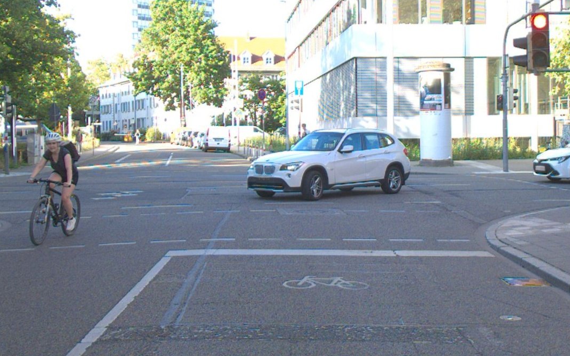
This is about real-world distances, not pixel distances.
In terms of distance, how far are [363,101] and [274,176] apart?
28.3 meters

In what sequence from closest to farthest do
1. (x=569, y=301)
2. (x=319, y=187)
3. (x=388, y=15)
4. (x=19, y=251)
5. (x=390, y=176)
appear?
(x=569, y=301) → (x=19, y=251) → (x=319, y=187) → (x=390, y=176) → (x=388, y=15)

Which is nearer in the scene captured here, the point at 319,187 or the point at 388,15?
the point at 319,187

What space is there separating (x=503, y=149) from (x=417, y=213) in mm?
25248

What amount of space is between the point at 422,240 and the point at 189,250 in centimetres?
342

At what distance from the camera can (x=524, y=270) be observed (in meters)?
10.1

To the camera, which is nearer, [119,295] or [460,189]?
[119,295]

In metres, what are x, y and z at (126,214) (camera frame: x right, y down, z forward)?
(-3.07, 0.66, 17.08)

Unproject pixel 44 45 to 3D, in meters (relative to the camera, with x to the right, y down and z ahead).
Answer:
(-12.35, -6.52, 44.98)

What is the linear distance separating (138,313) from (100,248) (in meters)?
4.80

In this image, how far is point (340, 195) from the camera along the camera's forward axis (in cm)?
2040

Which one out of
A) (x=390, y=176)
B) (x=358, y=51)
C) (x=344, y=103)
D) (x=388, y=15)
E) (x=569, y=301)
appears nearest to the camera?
(x=569, y=301)

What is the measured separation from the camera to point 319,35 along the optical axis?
63.9 metres

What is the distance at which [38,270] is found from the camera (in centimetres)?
1057

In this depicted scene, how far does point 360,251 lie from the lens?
1140cm

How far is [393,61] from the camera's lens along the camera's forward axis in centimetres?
4285

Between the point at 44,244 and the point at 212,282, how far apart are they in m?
4.85

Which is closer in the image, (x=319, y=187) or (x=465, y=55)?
(x=319, y=187)

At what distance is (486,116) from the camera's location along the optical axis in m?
47.3

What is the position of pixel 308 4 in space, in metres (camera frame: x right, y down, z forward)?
(1.95, -13.77, 71.25)

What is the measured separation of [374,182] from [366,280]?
36.6ft

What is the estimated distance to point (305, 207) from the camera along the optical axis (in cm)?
1734

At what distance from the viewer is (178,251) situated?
11460mm
